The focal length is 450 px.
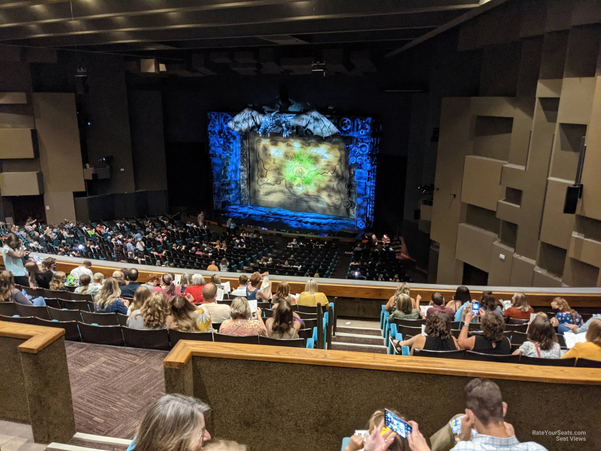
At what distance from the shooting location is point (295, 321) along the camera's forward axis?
162 inches

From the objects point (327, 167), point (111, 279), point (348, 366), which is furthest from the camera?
point (327, 167)

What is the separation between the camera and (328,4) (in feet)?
29.2

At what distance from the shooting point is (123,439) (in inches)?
121

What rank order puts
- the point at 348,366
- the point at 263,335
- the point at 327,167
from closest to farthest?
the point at 348,366
the point at 263,335
the point at 327,167

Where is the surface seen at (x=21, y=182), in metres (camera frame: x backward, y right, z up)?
(-18.02, -11.11, 1.71)

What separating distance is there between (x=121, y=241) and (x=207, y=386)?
12445 millimetres

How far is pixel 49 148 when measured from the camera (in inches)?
725

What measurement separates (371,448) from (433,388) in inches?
29.2

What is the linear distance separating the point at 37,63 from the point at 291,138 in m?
10.5

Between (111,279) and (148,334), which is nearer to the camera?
(148,334)

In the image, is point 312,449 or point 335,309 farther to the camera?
point 335,309

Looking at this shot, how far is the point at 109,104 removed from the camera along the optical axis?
20.2 meters

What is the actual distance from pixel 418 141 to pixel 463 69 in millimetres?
4257

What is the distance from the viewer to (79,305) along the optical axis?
514 centimetres

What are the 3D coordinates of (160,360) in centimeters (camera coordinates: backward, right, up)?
(-400, -124, -120)

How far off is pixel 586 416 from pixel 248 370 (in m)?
1.96

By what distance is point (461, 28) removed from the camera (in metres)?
11.4

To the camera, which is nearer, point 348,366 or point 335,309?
point 348,366

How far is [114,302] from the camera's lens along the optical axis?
475 cm

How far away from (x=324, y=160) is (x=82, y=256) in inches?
410

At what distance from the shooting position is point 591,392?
2.52 metres

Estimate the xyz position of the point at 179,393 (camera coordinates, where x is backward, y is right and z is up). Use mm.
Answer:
(-2691, -717, -999)
